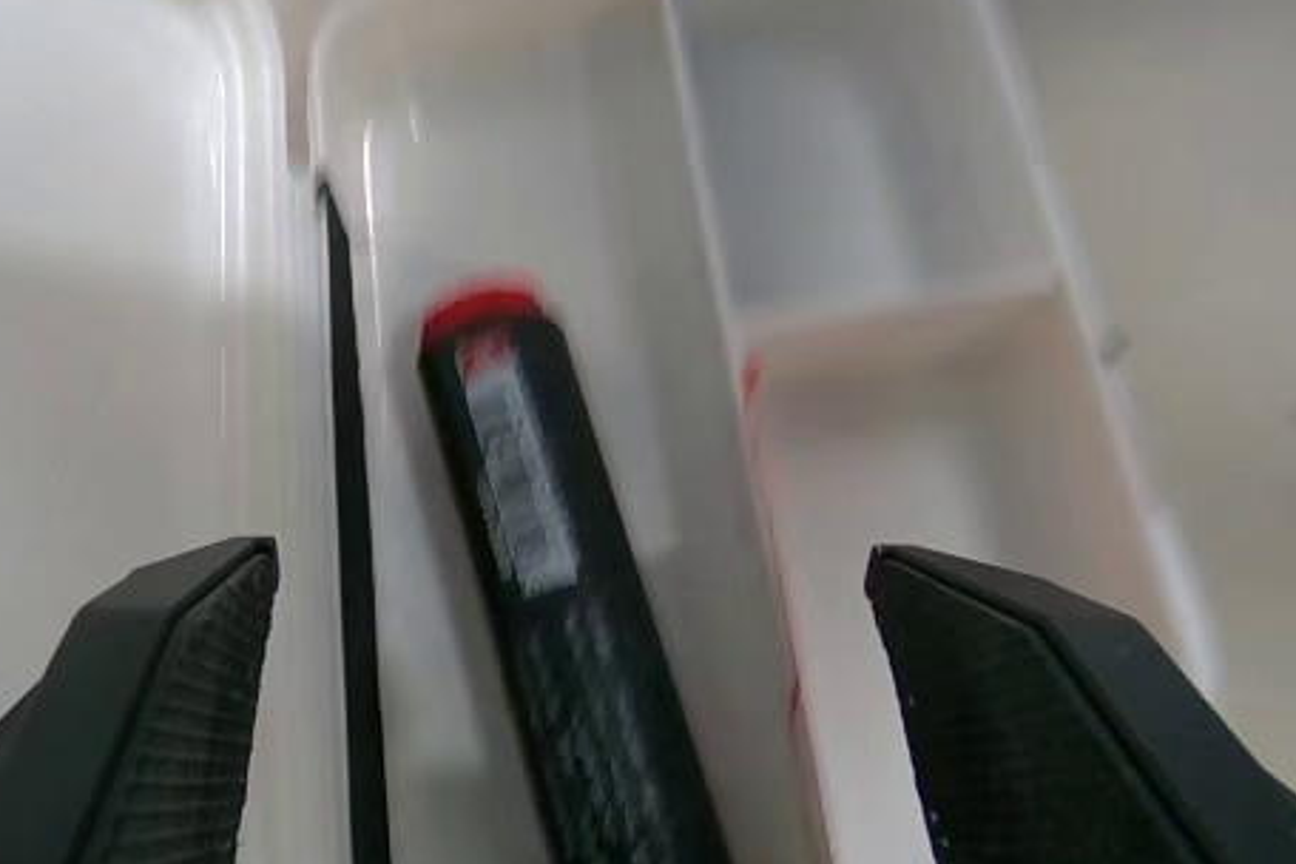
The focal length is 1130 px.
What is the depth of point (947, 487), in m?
0.130
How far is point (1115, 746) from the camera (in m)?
0.066
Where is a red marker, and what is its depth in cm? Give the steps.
Position in the image: (584, 740)
Opposite edges: (524, 760), (682, 713)
Size in the image = √((682 - 524)² + (760 - 713)²) = 165 px
Physical size ≈ 1.7 cm
Distance from the camera = focal length · physical size / size in the image = 1130 · 1.7 / 165 = 11.6 cm
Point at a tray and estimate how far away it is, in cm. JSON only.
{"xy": [899, 413], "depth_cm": 13.3}
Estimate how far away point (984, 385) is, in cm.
13.2
